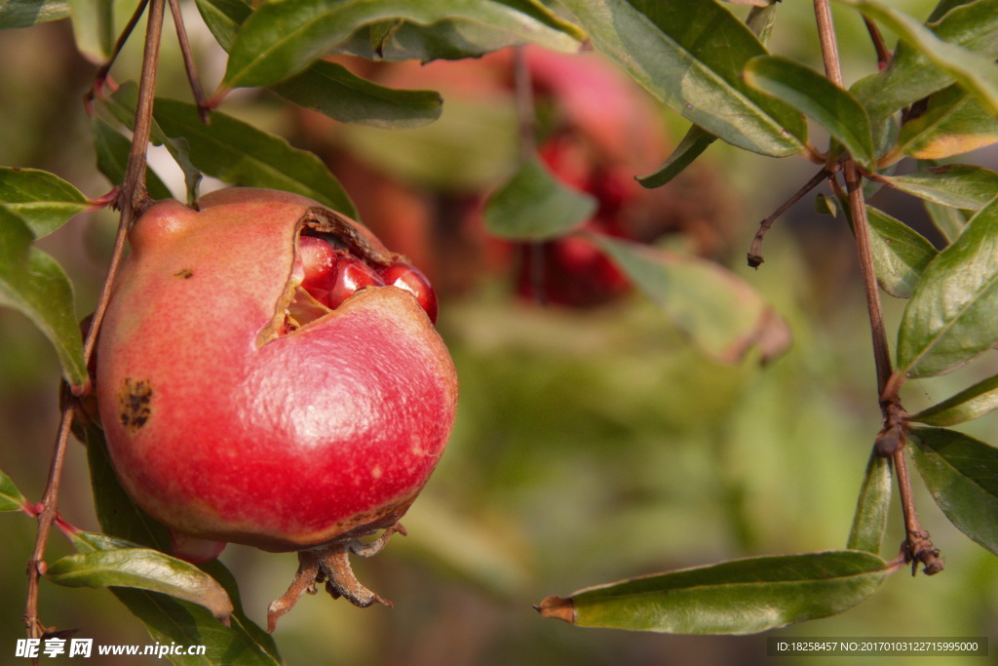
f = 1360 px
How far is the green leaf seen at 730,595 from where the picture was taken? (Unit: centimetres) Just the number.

30.1

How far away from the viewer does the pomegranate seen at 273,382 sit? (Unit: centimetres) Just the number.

26.4

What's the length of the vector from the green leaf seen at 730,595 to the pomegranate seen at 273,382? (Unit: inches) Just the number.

4.4

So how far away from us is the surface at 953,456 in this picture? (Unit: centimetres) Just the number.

29.7

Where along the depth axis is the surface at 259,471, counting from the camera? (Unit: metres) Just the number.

0.263

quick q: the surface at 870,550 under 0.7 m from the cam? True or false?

True.

